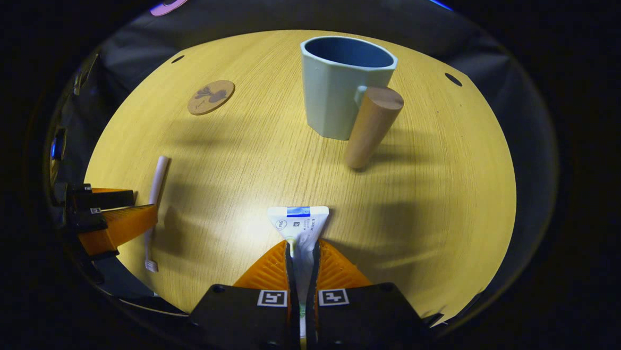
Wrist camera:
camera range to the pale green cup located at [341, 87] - 4.2 inches
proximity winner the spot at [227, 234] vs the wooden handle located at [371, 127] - The wooden handle located at [371, 127]
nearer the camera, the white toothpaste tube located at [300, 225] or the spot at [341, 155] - The white toothpaste tube located at [300, 225]
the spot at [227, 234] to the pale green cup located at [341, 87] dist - 7.0 inches
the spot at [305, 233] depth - 5.1 inches
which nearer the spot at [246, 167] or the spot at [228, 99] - The spot at [246, 167]
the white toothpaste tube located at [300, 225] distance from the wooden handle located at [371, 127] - 3.9 inches
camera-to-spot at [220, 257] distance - 5.4 inches
